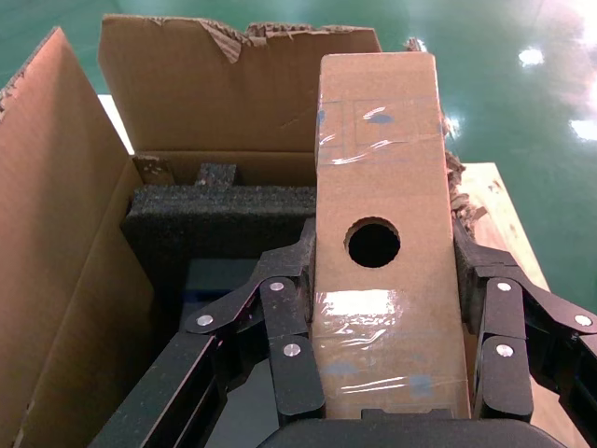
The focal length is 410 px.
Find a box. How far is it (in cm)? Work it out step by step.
Location: (385, 312)
Edges: (316, 243), (451, 231)
Apparent size = sqrt((451 - 316)^2 + (243 - 231)^2) = 136 px
Physical size ≈ 4.8 cm
Depth = focal length * physical size / apparent size = 410 * 4.8 / 136 = 14.5 cm
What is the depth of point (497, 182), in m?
1.288
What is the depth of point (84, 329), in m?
0.335
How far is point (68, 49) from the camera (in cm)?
32.7
